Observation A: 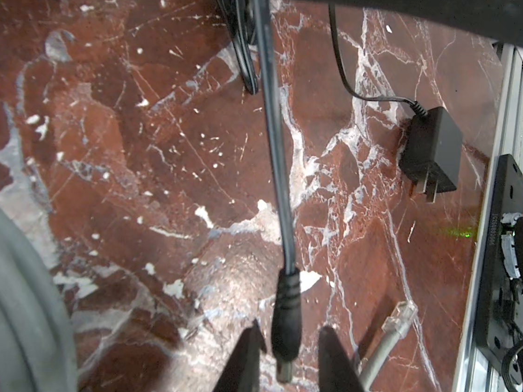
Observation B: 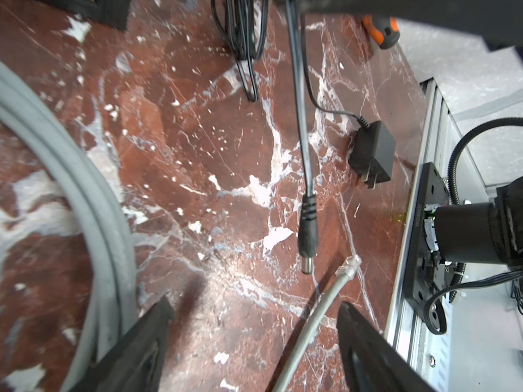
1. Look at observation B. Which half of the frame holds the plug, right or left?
right
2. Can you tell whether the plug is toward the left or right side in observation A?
right
